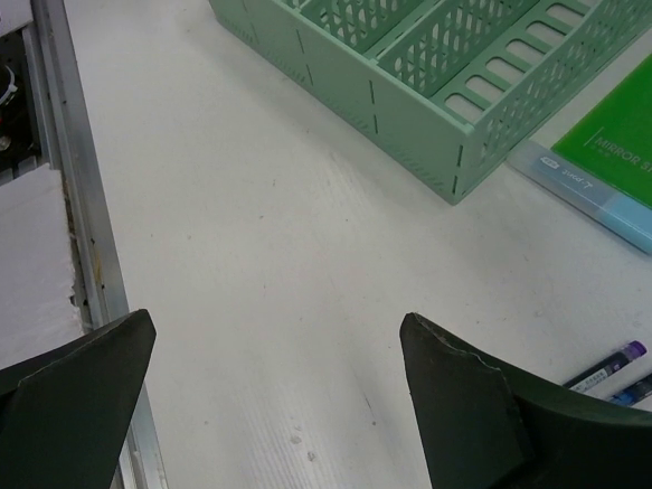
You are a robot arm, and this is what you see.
From the point of view of a person staring straight into this camera, is the green notebook toward their left or right? Return JSON.
=> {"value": "left"}
Which word, right or left, makes 'the green notebook is not to the ___ of the gripper' true from the camera's view? Return JSON.
=> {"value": "left"}
